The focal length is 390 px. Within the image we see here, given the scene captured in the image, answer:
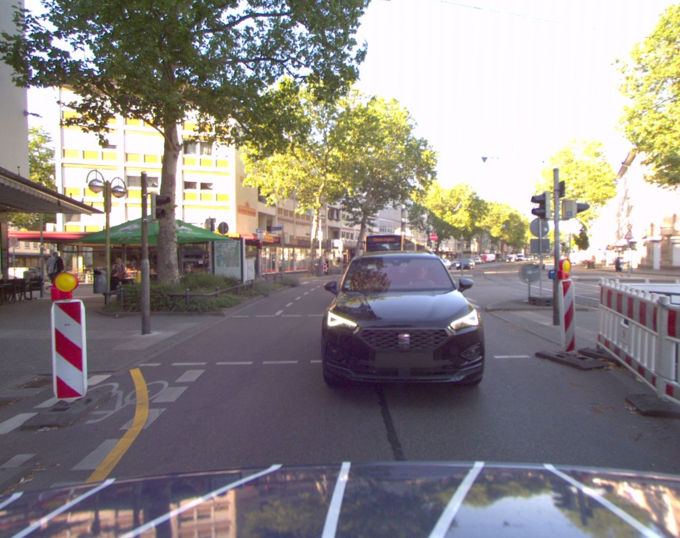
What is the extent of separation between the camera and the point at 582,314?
5.39m

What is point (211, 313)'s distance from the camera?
35.9ft

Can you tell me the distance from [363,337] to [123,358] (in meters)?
5.08

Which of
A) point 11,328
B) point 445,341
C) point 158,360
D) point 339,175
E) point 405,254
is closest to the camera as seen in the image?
point 445,341

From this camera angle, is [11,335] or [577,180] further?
[577,180]

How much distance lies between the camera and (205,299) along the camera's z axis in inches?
444

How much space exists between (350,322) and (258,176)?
29.6 meters

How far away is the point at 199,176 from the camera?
105 feet

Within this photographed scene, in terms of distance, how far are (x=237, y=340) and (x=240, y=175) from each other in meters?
27.8

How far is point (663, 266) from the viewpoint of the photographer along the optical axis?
41653mm

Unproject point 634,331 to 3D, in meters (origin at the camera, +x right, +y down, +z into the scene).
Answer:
(3.34, 0.71, 4.41)

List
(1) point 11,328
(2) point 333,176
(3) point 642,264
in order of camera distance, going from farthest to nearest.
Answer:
(3) point 642,264, (2) point 333,176, (1) point 11,328

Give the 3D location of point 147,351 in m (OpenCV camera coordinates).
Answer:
(-3.55, 1.52, 7.32)

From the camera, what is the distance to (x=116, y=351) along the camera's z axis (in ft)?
24.1

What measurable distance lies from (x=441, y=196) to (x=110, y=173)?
5695 cm

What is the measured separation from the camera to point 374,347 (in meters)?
3.84

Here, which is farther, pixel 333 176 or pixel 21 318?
pixel 333 176

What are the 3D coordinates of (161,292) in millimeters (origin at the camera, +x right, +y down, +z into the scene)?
(-4977, 656, 11041)

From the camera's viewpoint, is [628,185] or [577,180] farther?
[628,185]

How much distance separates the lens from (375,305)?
4950 millimetres

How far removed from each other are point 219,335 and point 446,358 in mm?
6263

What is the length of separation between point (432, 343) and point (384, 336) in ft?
1.63

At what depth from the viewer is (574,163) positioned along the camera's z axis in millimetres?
51549
